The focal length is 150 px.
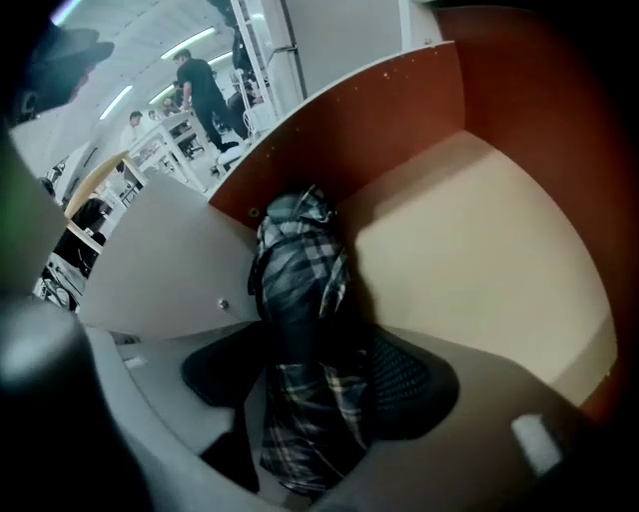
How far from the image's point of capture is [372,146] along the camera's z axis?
4.08 inches

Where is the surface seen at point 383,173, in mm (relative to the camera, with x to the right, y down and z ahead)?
(66, -73, 126)

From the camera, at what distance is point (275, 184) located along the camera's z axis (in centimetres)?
11.8

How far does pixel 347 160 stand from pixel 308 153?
0.03 meters

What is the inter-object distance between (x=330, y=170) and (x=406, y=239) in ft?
0.27

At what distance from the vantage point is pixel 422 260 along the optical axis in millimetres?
96

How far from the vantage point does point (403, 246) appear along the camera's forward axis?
0.351 feet

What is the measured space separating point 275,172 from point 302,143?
31 mm

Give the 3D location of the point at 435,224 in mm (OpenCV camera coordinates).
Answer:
(92, -19, 95)

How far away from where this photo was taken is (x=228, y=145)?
44.69 inches

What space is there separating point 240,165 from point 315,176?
6.1cm

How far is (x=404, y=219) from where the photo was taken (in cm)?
11.1

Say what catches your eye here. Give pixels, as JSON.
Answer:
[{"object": "drawer", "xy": [479, 250]}, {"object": "umbrella", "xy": [297, 264]}]

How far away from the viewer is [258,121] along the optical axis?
1337 mm

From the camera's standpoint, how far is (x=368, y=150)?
0.11 m
